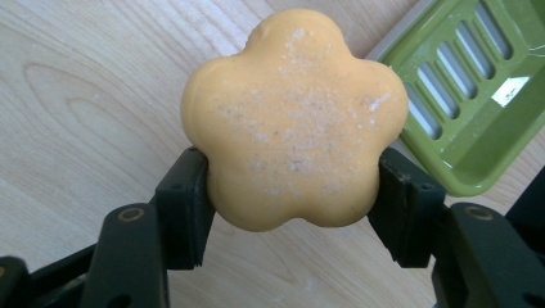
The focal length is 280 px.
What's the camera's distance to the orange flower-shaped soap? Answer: 74 millimeters
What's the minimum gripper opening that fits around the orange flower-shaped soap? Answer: 63 millimeters
